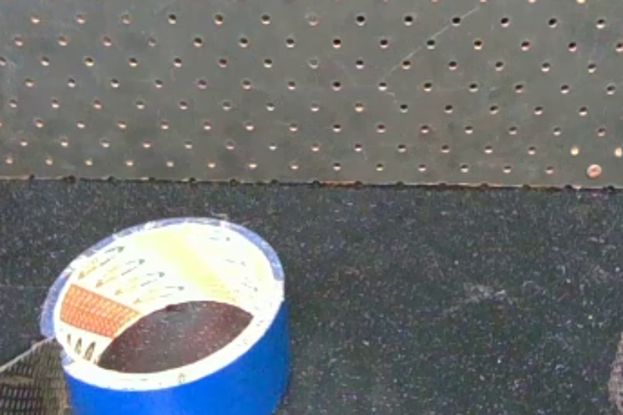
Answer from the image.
Operator: Suppose the tape roll located at <180, 397> gets flicked horizontally so it leaves the picture as soon as possible. Does it go right or left?
Robot: left
Operator: In normalised coordinates running from -1 at the left edge to +1 at the right edge, is the tape roll located at <180, 397>'s horizontal coordinate negative or positive?
Robot: negative
